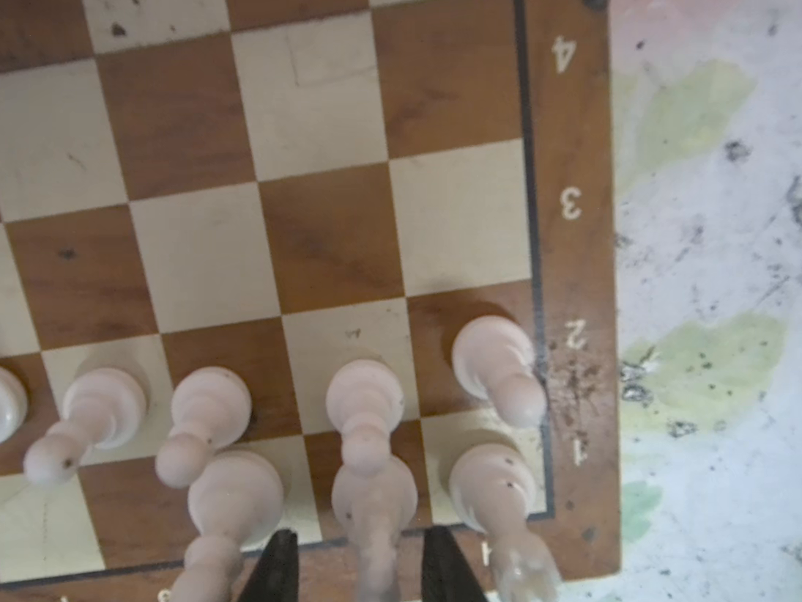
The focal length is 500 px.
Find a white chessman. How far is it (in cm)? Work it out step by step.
Location: (212, 402)
Endpoints: (155, 464), (241, 378)
Apparent size = √((241 − 155)² + (464 − 378)²) = 122 px
Physical size ≈ 2.2 cm
Distance = focal length × physical size / apparent size = 500 × 2.2 / 122 = 9.0 cm
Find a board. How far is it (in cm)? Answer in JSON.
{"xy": [162, 116], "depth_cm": 9.3}
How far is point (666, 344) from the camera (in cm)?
11.8
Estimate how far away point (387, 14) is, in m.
0.089
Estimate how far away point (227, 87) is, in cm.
9.2
